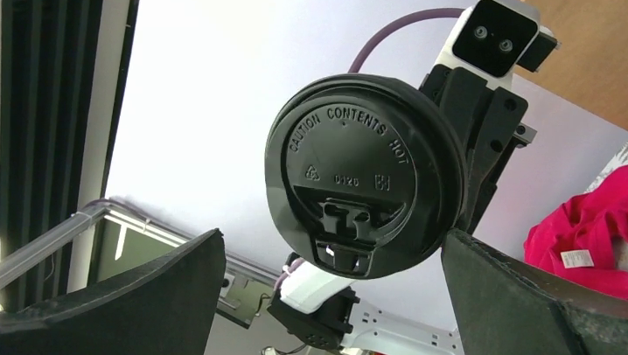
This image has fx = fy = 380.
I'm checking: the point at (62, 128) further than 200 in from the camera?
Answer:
no
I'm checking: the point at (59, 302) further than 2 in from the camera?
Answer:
yes
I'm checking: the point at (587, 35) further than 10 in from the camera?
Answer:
yes
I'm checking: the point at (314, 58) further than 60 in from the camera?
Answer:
no
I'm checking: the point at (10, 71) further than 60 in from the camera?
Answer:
yes
